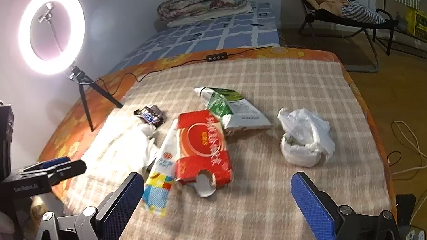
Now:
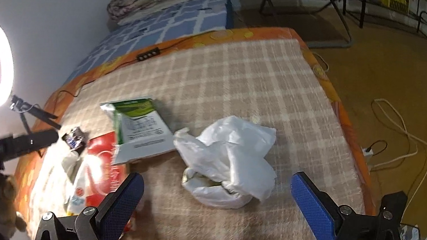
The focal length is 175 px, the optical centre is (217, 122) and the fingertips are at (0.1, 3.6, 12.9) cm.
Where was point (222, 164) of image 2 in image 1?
[307, 132]
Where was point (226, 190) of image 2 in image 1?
[308, 149]
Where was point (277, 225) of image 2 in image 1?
[334, 180]
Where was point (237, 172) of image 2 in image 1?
[318, 136]
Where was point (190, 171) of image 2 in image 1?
[288, 135]
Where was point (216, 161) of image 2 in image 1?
[304, 130]
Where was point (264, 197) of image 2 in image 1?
[326, 161]
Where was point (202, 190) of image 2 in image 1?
[296, 147]
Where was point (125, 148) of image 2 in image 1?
[236, 117]
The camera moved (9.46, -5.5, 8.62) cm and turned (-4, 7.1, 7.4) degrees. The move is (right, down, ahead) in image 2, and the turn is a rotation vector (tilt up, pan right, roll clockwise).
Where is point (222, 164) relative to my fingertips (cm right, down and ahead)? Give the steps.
Match in image 1: (307, 132)
Lens distortion: too large to triangulate
Depth by eye ≈ 15.1 cm
Right of the camera = (x − centre x) × depth / focal length = (222 − 217) × 15.1 / 175 = 0.4 cm
Down from the camera = (y − centre y) × depth / focal length = (164 − 122) × 15.1 / 175 = 3.6 cm
Offset = (right, down, depth) − fingertips = (0.4, 3.6, 15.1) − (0.1, 3.6, 12.9) = (0.3, 0.0, 2.2) cm
Between the fingers? no
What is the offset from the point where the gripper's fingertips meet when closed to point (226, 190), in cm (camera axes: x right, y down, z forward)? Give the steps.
Match in image 1: (308, 149)
Lens distortion: noticeable, but triangulation still works here
Without the rotation = (308, 149) rotated by (4, -7.1, -7.4) degrees = (283, 126)
Disparity in y = 126 − 190 = -64 px
Pixels from centre = 126 − 122 = 4 px
Depth = (focal length × move down − pixels from centre × move ahead) / disparity = (175 × (-5.5) − 4 × 8.62) / (-64) = (-962.5 − 34.48) / (-64) = -996.98 / (-64) = 15.6 cm
Right of the camera ≈ 0.8 cm
Down from the camera ≈ 6.4 cm
Offset = (right, down, depth) − fingertips = (0.8, 6.4, 15.6) − (0.1, 3.6, 12.9) = (0.7, 2.8, 2.7) cm
Between the fingers? no
